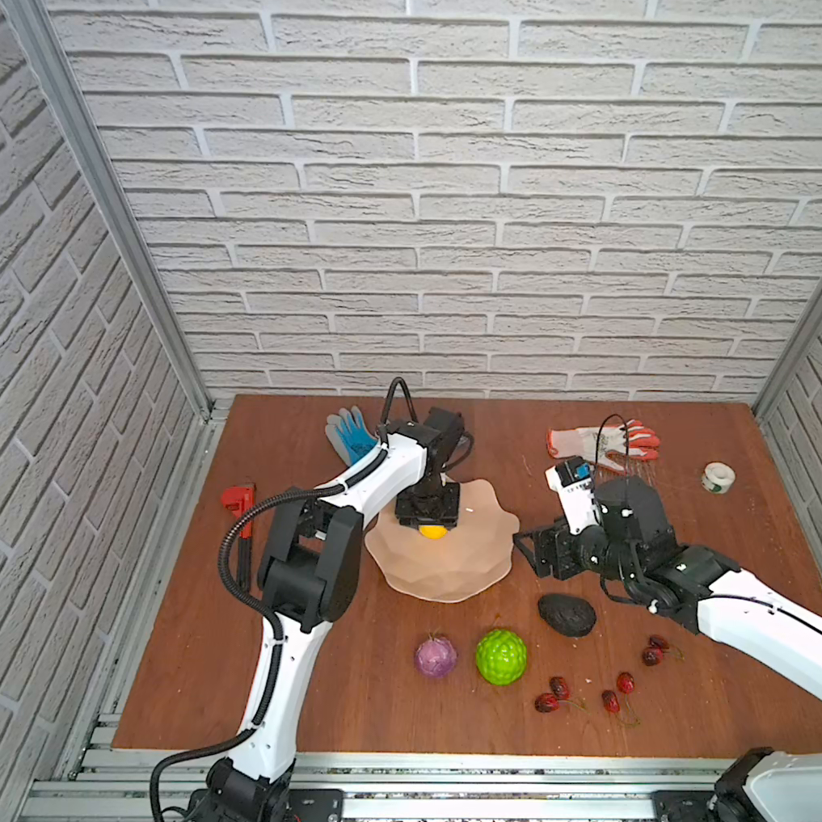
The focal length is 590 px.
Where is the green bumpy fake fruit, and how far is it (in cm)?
(501, 655), 83.2 cm
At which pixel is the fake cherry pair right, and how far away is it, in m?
(656, 646), 0.896 m
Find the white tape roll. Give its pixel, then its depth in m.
(717, 476), 1.101 m
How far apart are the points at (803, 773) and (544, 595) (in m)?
0.441
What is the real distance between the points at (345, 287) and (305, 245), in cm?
10.0
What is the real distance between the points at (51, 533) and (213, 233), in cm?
53.9
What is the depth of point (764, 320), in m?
1.132
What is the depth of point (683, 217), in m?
0.975
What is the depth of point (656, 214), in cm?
96.6
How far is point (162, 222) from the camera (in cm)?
97.0
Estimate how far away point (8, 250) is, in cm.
71.7
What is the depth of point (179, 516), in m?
1.082
